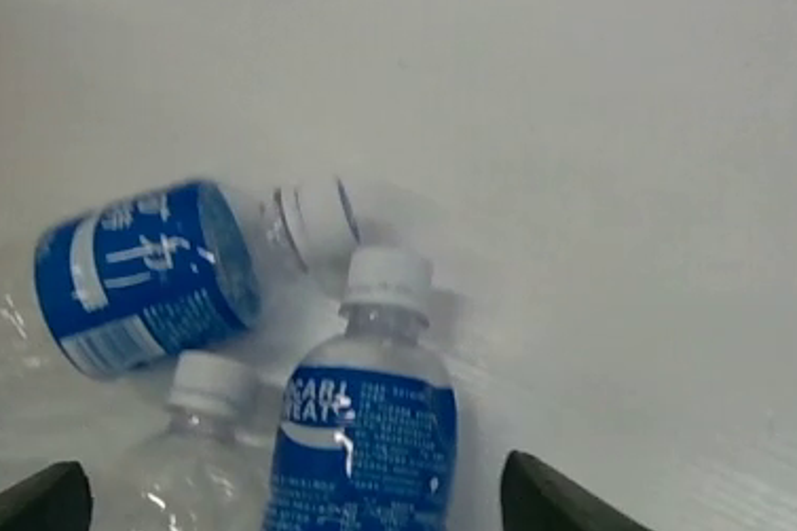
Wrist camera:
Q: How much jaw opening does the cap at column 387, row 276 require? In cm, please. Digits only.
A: 2.0
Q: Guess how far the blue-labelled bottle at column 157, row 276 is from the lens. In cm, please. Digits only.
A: 29.3
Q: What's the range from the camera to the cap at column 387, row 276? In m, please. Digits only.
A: 0.290
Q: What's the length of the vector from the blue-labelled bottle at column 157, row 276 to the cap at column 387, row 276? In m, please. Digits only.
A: 0.080
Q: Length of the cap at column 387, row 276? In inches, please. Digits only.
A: 1.1
